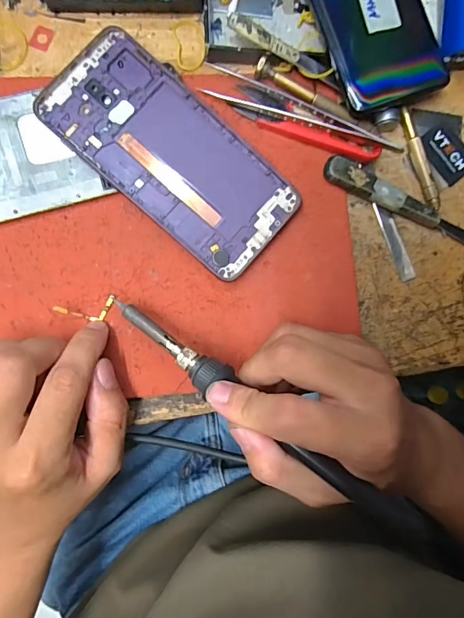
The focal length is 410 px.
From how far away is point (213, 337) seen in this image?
0.843 ft

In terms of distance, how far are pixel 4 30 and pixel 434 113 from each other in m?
0.287

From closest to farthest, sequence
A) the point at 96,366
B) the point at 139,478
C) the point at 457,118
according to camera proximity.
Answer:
the point at 96,366 < the point at 457,118 < the point at 139,478

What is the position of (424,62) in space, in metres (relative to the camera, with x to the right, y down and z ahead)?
(0.123, -0.157, 0.259)

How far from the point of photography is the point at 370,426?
18.6cm

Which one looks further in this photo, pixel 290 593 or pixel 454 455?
pixel 290 593

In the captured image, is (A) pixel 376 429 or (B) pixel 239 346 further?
(B) pixel 239 346

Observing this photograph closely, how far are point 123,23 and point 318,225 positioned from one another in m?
0.180

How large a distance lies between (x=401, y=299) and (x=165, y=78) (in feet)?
0.685

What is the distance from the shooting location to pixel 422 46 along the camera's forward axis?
0.258 m

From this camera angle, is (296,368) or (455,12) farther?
(455,12)

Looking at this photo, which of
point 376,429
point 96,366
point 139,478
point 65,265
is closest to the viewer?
point 376,429

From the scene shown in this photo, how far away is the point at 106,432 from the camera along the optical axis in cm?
22.6

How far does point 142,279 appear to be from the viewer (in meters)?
0.253

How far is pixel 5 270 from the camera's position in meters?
0.243

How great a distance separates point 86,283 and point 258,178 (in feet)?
0.413

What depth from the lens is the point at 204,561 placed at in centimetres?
28.9

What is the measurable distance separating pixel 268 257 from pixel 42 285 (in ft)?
0.463

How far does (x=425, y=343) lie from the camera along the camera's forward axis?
0.912 ft

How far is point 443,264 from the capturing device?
28.1 centimetres

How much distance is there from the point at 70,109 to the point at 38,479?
0.206 metres

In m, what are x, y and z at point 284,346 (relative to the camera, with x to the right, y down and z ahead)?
(0.026, 0.018, 0.200)

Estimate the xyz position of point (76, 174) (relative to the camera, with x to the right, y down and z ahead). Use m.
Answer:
(-0.094, -0.082, 0.246)
